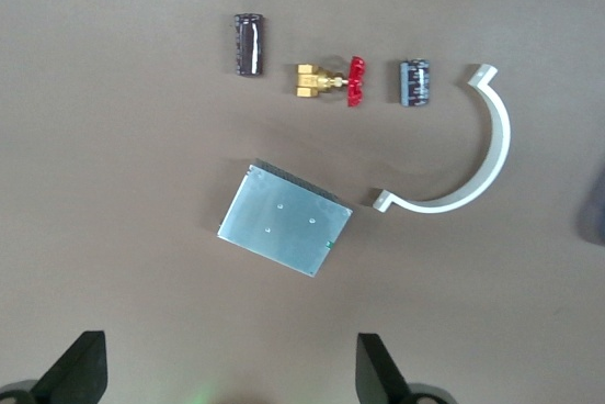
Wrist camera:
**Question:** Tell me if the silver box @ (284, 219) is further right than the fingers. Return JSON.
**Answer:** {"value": true}

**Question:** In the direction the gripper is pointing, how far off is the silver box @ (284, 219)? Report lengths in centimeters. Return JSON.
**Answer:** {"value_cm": 33.4}

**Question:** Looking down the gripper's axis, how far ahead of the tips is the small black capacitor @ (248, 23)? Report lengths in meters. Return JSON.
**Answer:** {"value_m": 0.296}

